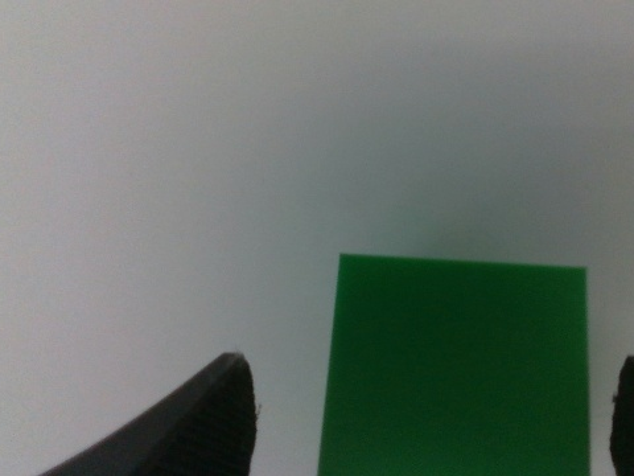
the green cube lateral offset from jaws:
Right by 0.2 inches
